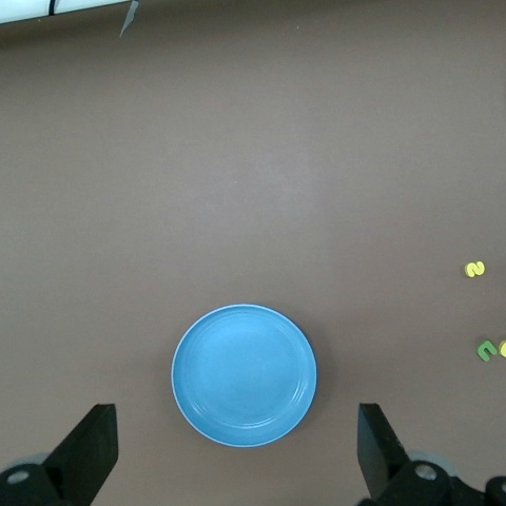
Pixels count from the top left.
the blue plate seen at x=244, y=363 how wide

19.7 centimeters

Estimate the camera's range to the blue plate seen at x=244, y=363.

57.3 centimeters

